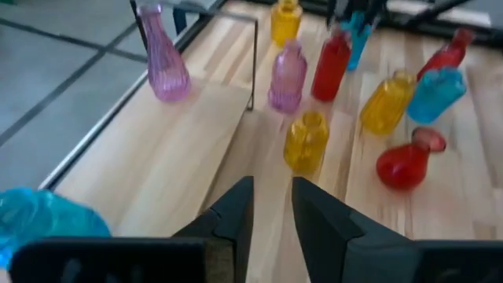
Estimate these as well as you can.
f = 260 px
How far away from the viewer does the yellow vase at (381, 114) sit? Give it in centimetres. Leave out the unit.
43.5
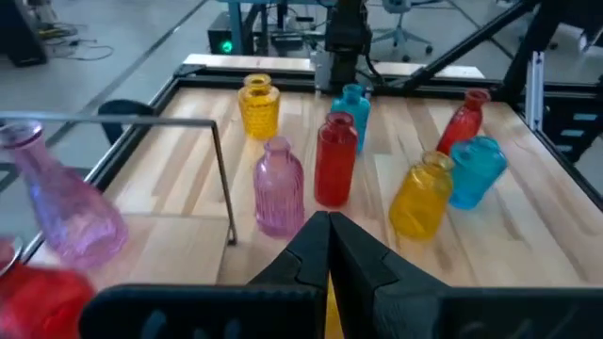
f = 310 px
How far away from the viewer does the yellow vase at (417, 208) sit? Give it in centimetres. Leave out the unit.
36.8
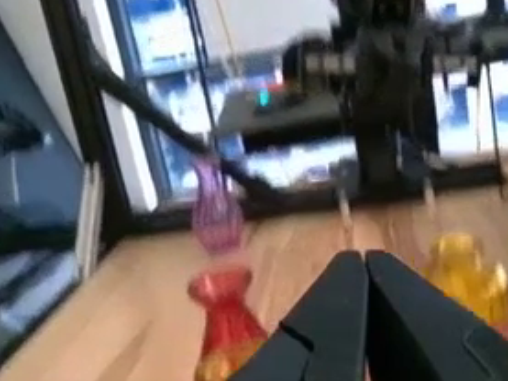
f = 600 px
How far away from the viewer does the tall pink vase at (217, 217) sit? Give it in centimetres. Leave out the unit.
69.7
